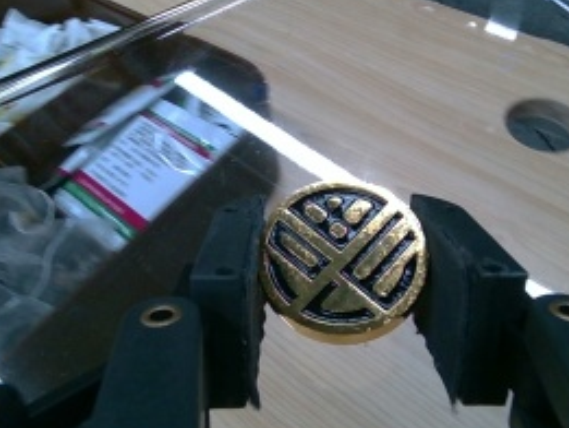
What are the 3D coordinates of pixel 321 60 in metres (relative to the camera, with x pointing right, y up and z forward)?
(0.029, 0.119, 0.361)

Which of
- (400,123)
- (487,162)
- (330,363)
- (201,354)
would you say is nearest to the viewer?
(201,354)

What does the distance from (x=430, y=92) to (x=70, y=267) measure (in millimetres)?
254

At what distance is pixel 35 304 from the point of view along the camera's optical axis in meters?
0.199

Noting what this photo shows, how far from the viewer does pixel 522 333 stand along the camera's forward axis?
0.070 meters

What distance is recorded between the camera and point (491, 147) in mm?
295

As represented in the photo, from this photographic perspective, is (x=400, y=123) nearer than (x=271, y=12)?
Yes

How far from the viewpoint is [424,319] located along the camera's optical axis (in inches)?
3.55

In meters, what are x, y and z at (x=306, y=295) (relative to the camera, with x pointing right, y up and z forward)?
(0.004, -0.014, 0.085)

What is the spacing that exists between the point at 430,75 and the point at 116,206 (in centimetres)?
23.6

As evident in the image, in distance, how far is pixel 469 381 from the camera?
0.247 ft

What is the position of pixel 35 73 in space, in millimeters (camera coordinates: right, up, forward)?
(-154, 88, 294)

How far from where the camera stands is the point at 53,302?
202 mm

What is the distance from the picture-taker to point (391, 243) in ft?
0.289

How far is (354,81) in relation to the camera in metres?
0.344

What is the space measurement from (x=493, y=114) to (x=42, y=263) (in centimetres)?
28.0

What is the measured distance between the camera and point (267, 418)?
0.723ft

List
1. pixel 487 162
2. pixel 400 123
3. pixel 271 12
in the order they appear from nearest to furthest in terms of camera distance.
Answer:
1. pixel 487 162
2. pixel 400 123
3. pixel 271 12

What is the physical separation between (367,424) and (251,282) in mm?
165

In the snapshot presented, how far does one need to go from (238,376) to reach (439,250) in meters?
0.040

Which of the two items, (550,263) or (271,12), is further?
(271,12)

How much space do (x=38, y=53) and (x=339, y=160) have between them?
209mm
